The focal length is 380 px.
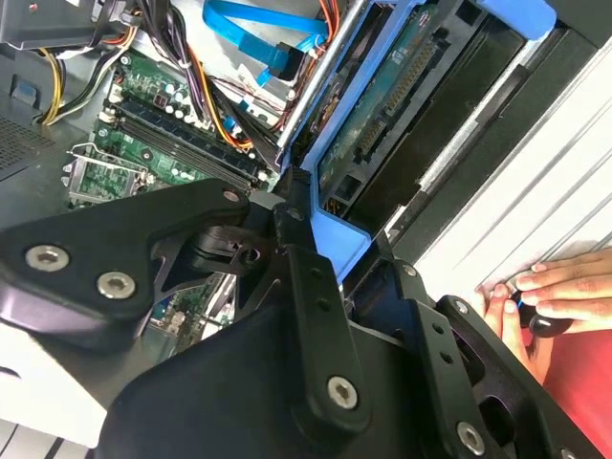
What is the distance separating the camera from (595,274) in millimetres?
389

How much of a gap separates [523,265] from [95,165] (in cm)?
47.9

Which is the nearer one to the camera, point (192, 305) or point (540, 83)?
point (540, 83)

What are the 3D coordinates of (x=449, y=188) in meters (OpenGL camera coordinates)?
(0.079, 0.020, -0.205)

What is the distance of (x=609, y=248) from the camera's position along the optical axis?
0.415 m

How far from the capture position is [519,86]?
18.1 centimetres

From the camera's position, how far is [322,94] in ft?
0.681

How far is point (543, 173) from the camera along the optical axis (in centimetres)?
38.4

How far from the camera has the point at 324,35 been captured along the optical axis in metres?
0.244

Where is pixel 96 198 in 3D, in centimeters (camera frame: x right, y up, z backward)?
(-21.1, 2.8, -38.0)

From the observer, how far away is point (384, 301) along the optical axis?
0.120 m

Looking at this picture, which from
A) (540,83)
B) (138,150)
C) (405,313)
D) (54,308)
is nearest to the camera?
(54,308)

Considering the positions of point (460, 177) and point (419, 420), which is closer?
point (419, 420)

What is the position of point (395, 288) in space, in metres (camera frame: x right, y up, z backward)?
(0.028, -0.019, -0.118)

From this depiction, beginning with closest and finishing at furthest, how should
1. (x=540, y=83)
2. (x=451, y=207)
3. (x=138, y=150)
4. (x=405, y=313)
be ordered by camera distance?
1. (x=405, y=313)
2. (x=540, y=83)
3. (x=451, y=207)
4. (x=138, y=150)

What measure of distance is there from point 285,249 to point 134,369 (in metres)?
0.044

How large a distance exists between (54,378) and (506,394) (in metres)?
0.103

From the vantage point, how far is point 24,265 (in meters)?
0.062

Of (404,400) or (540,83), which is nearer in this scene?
(404,400)

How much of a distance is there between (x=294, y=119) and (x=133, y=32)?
184 mm

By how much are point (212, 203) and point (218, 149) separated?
0.257 metres

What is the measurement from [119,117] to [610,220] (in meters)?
0.513

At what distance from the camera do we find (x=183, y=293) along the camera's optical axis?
17.82 inches
